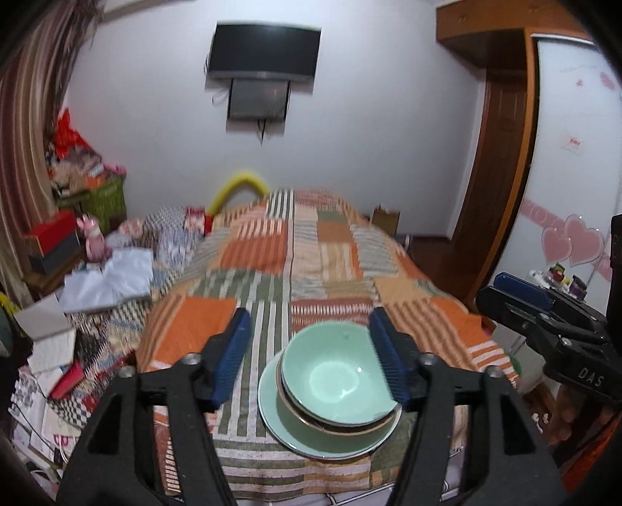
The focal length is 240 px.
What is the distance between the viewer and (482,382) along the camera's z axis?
64 mm

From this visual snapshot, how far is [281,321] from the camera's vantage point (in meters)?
0.420

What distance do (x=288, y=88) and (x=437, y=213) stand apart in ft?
6.104

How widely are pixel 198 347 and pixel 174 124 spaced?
1.637m

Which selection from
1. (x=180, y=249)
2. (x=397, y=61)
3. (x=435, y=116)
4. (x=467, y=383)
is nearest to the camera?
(x=467, y=383)

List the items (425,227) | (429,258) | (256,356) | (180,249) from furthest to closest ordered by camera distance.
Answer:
(425,227)
(429,258)
(180,249)
(256,356)

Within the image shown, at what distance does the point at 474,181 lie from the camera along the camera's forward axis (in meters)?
1.949

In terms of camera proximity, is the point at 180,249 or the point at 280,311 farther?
the point at 180,249

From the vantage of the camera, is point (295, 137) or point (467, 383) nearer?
point (467, 383)

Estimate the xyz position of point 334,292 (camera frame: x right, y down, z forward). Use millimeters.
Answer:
(50, 90, 520)

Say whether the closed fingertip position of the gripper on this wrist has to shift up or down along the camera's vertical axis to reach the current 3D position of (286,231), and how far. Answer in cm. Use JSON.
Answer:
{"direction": "up", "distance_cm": 9.6}

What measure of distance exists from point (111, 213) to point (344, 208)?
1.527 m

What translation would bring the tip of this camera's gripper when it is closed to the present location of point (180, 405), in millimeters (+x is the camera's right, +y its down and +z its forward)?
(-41, 14, -75)

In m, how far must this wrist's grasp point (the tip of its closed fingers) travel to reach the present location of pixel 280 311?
0.332

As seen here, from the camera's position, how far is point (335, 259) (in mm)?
679

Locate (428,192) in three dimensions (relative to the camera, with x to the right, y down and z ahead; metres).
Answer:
(1.137, -0.568, 2.077)

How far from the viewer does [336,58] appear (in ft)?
4.330

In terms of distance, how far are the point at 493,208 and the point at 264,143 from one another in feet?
6.780

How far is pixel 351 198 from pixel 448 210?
1.182 metres

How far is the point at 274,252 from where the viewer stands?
2.110 feet

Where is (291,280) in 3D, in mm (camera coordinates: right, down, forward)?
(-47, 69, 561)

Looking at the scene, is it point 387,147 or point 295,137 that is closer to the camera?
point 295,137

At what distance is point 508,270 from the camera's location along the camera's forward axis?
3.608ft

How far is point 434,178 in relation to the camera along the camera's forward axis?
2006mm

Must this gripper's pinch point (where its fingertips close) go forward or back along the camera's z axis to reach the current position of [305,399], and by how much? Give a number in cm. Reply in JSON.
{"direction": "forward", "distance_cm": 10.1}

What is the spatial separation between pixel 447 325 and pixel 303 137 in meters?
1.570

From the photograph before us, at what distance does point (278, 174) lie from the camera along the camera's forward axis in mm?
1699
